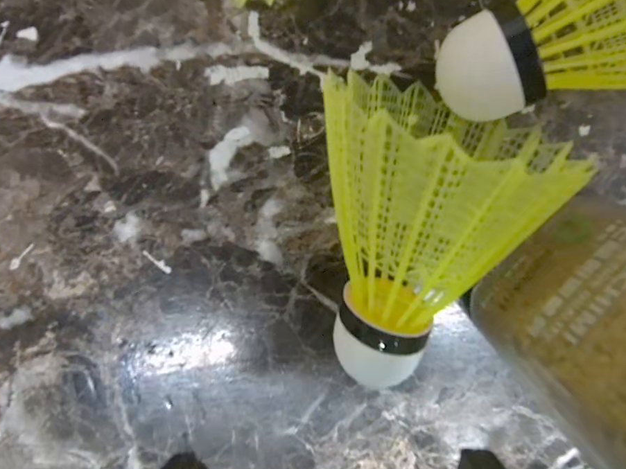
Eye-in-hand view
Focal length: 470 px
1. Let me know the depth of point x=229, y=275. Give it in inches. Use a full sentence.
From the viewpoint of this photo, point x=229, y=275 is 5.9 in away.
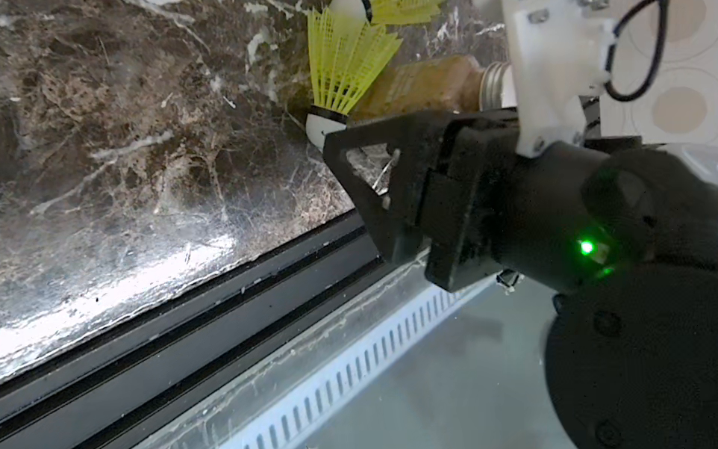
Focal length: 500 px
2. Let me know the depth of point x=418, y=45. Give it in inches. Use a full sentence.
From the viewpoint of this photo, point x=418, y=45 is 17.2 in away.
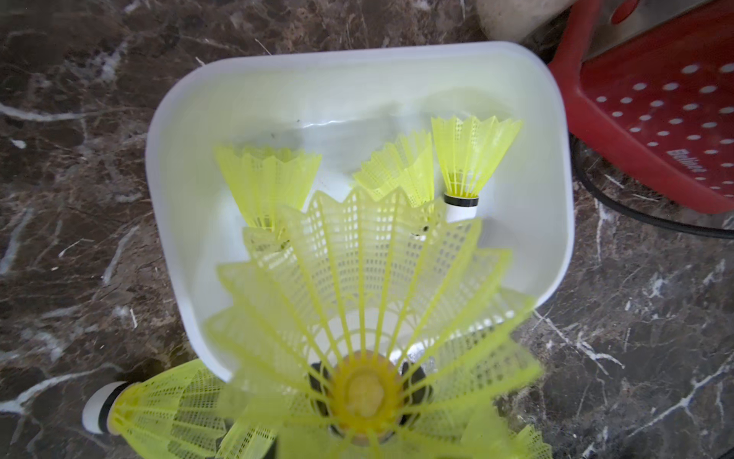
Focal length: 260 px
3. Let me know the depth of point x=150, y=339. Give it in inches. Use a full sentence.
From the viewpoint of this photo, point x=150, y=339 is 7.1 in away.
